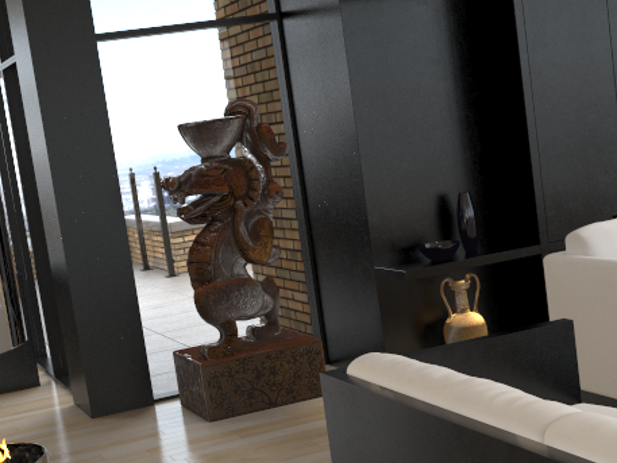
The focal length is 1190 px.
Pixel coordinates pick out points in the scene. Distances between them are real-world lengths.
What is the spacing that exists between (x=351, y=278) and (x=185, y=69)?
149cm

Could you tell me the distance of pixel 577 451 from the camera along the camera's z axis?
2297mm

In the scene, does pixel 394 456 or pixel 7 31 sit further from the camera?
pixel 7 31

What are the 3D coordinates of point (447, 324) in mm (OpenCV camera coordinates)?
(711, 481, 6159)

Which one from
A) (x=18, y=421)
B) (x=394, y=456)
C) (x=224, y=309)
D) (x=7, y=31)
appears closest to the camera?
(x=394, y=456)

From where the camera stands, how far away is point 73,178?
20.7ft

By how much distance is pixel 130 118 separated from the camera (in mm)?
6543

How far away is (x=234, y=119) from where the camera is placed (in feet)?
19.9

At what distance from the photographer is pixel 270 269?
22.6 ft

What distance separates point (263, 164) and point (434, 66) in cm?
101

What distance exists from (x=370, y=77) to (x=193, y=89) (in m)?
1.10

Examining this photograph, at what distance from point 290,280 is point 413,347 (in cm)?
98

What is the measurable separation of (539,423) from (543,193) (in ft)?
12.5

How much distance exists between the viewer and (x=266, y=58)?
22.4ft

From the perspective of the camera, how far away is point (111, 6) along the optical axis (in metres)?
6.48

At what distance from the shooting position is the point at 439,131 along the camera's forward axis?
20.7ft

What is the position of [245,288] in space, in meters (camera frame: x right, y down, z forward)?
(-0.33, 0.29, 6.11)

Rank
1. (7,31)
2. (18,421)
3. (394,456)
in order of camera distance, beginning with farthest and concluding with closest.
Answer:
(7,31), (18,421), (394,456)

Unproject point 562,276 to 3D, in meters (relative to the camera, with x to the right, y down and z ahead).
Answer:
(1.03, 0.18, 4.91)

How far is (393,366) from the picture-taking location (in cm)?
307

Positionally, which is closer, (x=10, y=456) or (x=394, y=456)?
(x=394, y=456)

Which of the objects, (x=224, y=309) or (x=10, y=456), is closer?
(x=10, y=456)

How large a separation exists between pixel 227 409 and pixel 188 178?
3.92 feet
